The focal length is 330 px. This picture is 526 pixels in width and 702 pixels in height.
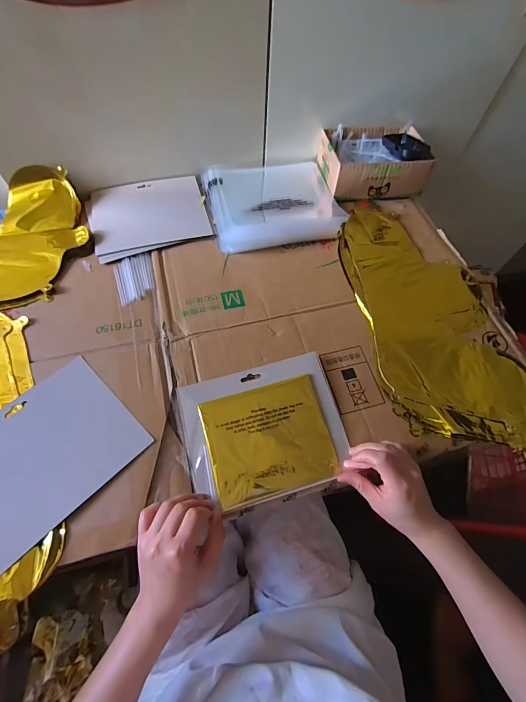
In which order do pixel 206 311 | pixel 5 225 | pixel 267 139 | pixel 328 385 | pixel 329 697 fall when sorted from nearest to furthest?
pixel 329 697, pixel 328 385, pixel 206 311, pixel 5 225, pixel 267 139

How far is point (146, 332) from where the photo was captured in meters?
0.48

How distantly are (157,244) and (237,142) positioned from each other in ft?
0.90

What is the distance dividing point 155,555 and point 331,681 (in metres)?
0.22

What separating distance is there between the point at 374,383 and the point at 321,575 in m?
0.28

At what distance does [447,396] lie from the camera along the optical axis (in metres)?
0.46

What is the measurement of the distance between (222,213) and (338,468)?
456 millimetres

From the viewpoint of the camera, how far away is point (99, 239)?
55.7 centimetres

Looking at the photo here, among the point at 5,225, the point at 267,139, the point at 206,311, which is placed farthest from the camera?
the point at 267,139

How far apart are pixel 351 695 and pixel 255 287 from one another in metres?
0.49

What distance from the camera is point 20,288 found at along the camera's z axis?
1.672 feet

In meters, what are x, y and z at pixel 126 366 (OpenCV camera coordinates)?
(-0.190, 0.021, 0.458)

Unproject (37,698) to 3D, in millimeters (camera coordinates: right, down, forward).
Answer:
(-449, 690, 655)

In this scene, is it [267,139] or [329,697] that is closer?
[329,697]

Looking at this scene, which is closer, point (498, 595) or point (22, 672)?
point (498, 595)

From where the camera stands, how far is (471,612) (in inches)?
13.88

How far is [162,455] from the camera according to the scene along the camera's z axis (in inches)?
16.08

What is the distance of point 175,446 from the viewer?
416mm

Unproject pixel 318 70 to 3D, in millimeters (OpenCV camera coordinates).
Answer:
(100, -499, 586)

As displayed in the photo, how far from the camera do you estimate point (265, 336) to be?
0.49 meters

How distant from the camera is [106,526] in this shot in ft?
1.21

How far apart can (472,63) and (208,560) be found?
35.36 inches

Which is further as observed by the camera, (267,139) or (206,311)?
(267,139)
